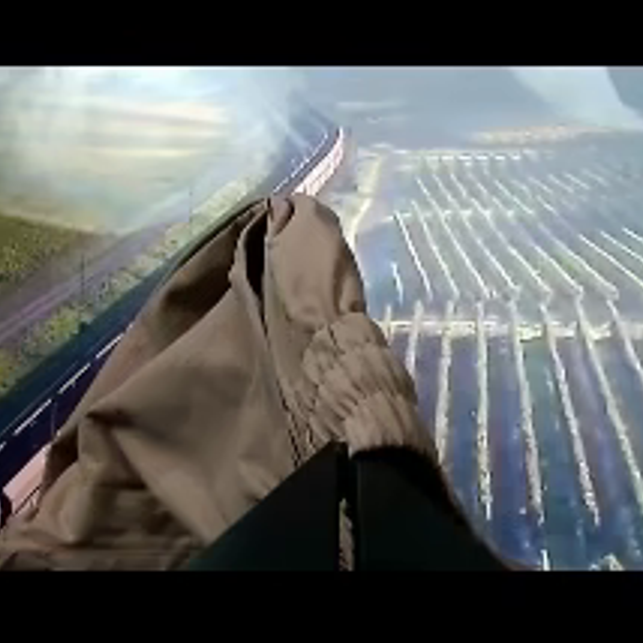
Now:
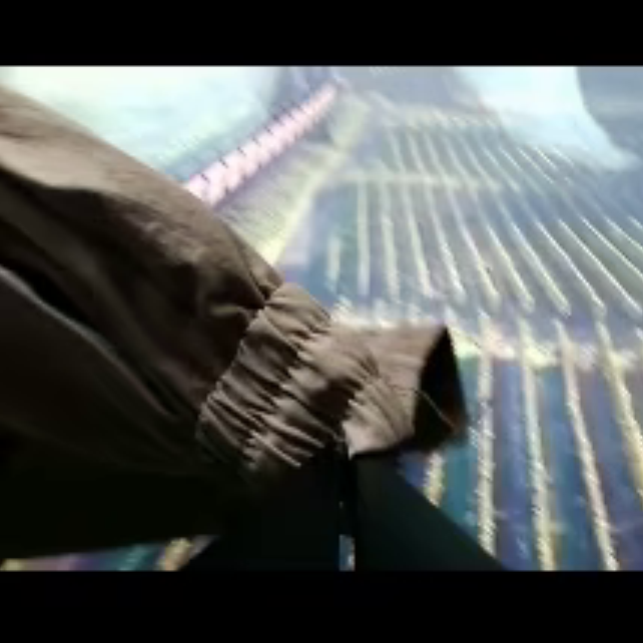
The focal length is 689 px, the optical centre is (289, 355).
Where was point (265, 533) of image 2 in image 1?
on the gripper
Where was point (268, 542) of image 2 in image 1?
on the gripper
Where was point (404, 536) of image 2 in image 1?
on the gripper
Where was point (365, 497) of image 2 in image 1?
on the gripper
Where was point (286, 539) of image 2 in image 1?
on the gripper
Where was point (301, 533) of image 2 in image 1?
on the gripper
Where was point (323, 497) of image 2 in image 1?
on the gripper
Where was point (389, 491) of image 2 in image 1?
on the gripper
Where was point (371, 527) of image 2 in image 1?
on the gripper
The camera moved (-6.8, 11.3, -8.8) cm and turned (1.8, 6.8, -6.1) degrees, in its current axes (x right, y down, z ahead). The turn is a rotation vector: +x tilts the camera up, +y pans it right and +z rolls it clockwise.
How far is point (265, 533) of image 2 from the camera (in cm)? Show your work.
In image 1: it moves with the camera, so can't triangulate
Estimated depth ≈ 11.5 cm
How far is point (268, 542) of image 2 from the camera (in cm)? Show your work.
In image 1: it moves with the camera, so can't triangulate
Estimated depth ≈ 11.1 cm
